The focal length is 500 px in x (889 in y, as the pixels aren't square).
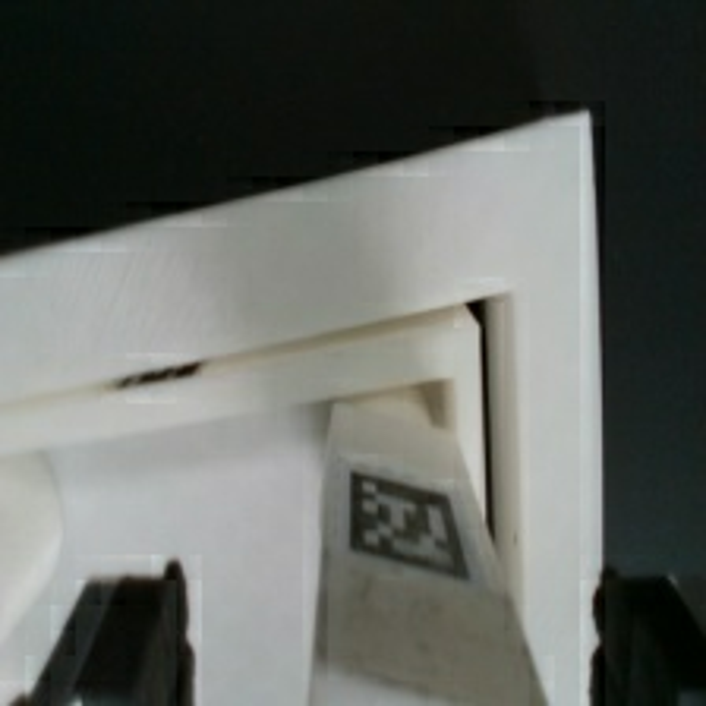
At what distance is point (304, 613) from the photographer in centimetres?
15.7

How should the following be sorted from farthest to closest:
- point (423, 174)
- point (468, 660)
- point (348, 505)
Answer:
point (423, 174)
point (348, 505)
point (468, 660)

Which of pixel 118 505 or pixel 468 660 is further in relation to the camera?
pixel 118 505

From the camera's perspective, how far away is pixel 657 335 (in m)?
0.147

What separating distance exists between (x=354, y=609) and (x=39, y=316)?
0.094 m

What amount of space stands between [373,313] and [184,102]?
2.59 inches

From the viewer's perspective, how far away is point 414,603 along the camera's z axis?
2.93 inches

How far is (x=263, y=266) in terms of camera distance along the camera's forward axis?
118mm

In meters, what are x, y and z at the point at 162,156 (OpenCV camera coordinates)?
(-0.056, -0.031, 0.142)

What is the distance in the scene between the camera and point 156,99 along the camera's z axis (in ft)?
0.460

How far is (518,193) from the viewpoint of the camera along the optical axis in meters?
0.117

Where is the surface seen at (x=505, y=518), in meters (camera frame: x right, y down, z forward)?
(0.039, 0.026, 0.133)

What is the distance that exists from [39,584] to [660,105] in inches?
7.56

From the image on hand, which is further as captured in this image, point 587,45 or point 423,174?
point 587,45

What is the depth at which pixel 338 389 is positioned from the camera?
0.401 feet

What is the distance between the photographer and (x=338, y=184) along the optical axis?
0.382 ft

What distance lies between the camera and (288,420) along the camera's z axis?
149 millimetres

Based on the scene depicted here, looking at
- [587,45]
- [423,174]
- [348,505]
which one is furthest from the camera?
[587,45]

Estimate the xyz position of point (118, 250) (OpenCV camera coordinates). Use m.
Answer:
(-0.057, -0.013, 0.118)

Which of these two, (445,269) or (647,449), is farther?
(647,449)

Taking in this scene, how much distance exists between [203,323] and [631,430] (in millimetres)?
125

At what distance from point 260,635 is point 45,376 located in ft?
0.245

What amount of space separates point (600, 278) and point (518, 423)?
0.139 feet
